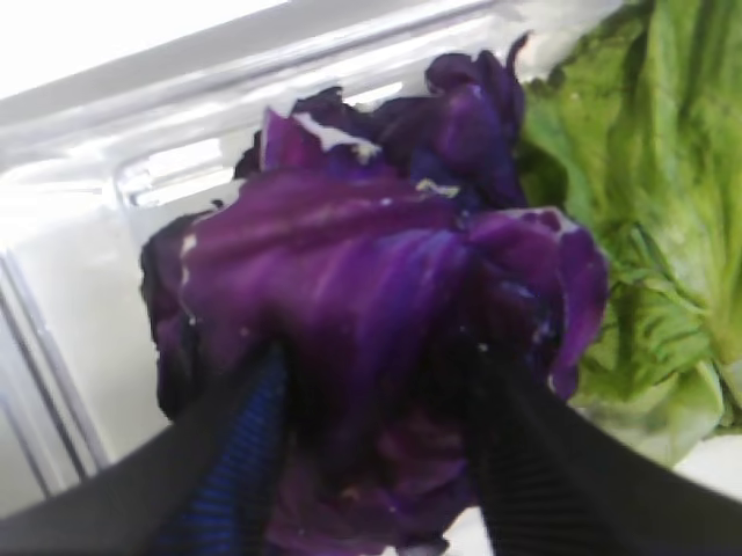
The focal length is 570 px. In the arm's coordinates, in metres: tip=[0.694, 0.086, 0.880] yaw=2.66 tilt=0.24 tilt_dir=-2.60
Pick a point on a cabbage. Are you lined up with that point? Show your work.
Cabbage: at (383, 301)
Spot straight below the gripper: (377, 382)
Offset right in the picture ~ -0.001 m
Offset up in the picture ~ 0.021 m
Picture right, in the arm's axes = (cos(yaw), sin(yaw)) = (cos(2.66), sin(2.66)) = (-0.886, 0.463)
Picture up, in the arm's axes = (-sin(yaw), cos(yaw)) = (-0.463, -0.886)
Move = offset right * picture right + offset up * picture up = -0.001 * (-0.886, 0.463) + 0.021 * (-0.463, -0.886) = (-0.009, -0.019) m
New position = tip + move = (0.694, 0.086) + (-0.009, -0.019) = (0.685, 0.067) m
Distance to move = sqrt((-0.009)**2 + (-0.019)**2) = 0.021 m
Lined up (within 0.02 m)? 0.021 >= 0.02, so no
